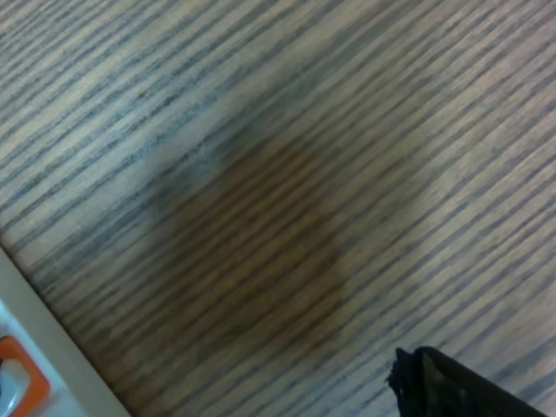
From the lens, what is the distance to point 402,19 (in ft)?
0.41

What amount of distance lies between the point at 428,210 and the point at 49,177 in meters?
0.09

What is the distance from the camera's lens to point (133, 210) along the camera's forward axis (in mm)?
120

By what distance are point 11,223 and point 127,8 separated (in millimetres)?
62

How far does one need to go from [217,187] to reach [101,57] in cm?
4.4

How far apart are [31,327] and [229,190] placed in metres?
0.06

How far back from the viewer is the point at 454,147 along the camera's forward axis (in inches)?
5.06

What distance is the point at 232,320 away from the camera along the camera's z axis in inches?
4.87

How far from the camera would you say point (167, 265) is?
12.1 cm

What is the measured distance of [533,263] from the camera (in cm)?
13.2

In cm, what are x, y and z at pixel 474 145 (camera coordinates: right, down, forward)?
(4.7, -1.6, 12.9)

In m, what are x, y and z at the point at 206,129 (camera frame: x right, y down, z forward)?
(-0.018, -0.020, 0.121)

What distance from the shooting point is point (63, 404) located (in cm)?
10.1

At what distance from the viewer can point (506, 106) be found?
0.425ft

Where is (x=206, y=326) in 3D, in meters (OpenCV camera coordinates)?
(-0.018, 0.029, 0.123)

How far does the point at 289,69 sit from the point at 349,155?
26mm

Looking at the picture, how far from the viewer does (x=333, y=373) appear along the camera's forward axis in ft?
0.42
